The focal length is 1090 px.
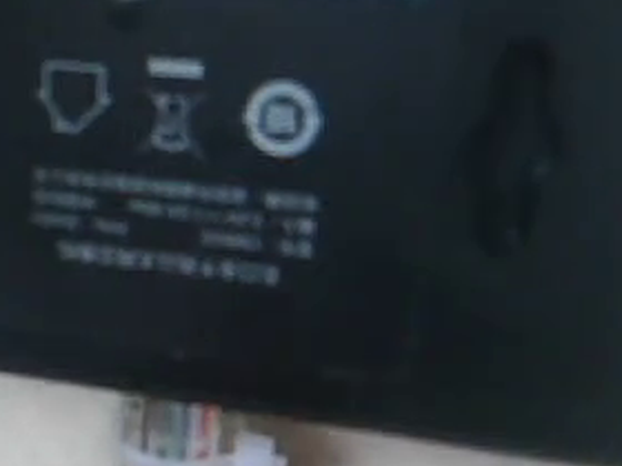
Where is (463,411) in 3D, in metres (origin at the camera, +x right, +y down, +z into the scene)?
(0.013, 0.016, 0.097)

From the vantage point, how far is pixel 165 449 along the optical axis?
0.109 meters

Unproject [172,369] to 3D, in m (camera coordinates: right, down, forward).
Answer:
(-0.013, 0.013, 0.099)

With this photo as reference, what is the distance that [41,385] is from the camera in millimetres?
126

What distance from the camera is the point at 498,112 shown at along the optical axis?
91mm

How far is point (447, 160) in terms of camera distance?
0.093 meters

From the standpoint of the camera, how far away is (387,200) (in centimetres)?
9.4

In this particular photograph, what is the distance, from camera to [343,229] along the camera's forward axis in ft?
0.311

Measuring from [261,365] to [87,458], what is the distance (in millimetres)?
39

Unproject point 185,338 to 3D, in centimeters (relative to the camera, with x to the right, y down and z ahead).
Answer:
(-1.1, 1.0, 9.9)

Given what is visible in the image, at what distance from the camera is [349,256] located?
95 millimetres

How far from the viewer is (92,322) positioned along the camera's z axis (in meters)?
0.100

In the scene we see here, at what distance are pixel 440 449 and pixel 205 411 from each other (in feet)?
0.093

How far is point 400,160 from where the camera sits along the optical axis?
93 mm
